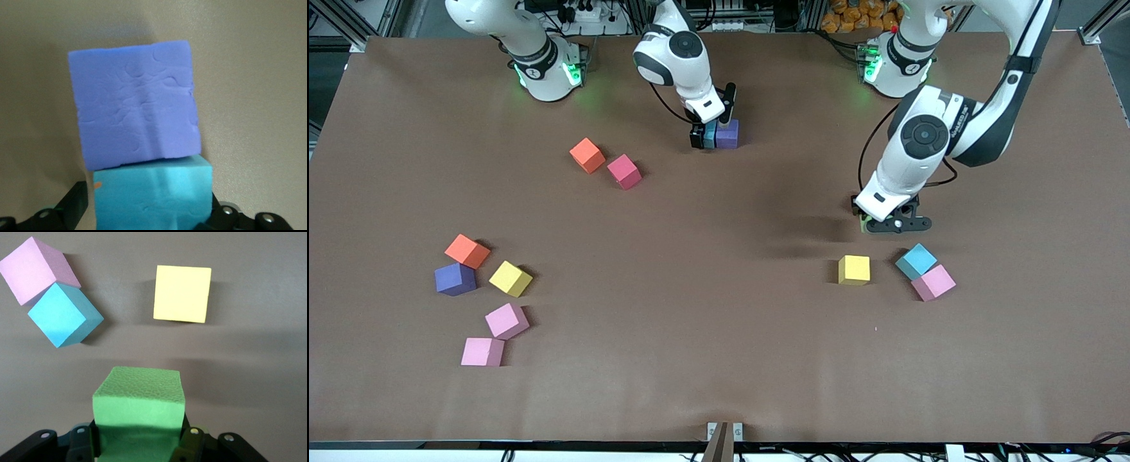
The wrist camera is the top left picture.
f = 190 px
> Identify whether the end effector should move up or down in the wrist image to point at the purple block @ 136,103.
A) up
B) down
A
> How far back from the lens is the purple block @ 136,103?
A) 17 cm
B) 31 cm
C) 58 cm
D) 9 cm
D
